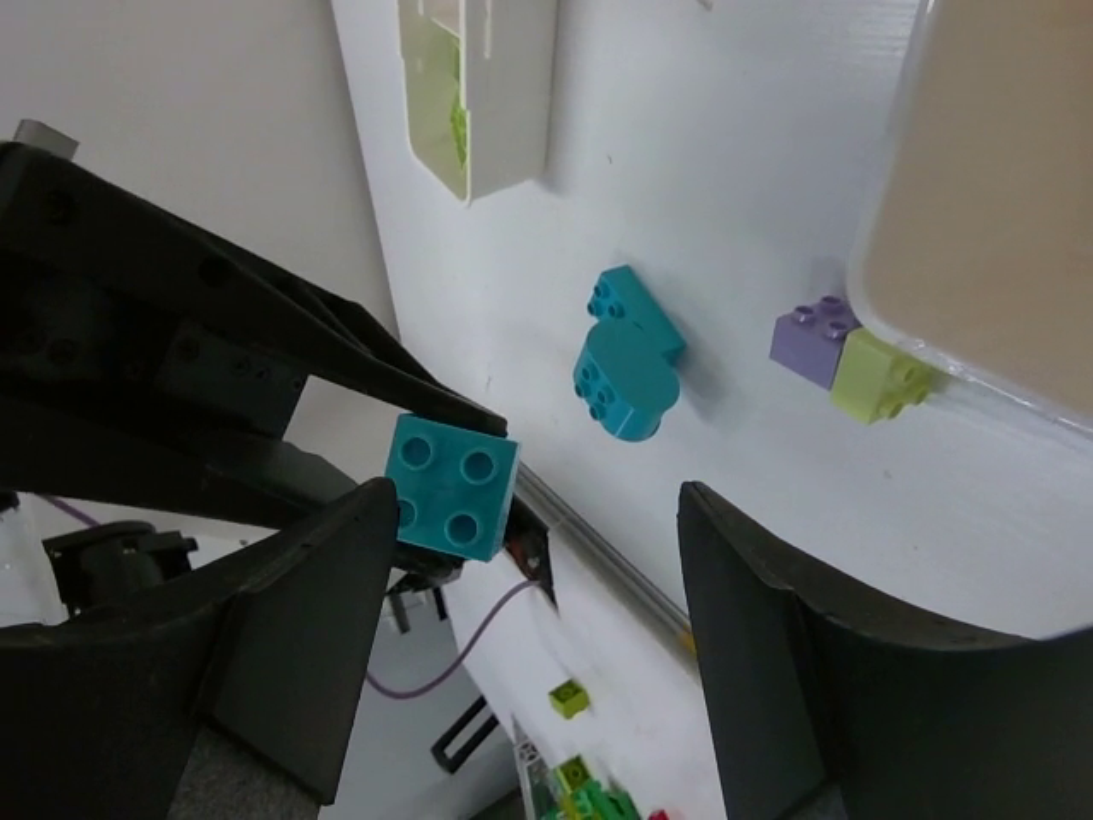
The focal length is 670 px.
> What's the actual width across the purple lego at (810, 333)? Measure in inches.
1.1 in
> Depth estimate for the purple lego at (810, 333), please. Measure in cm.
26.1 cm
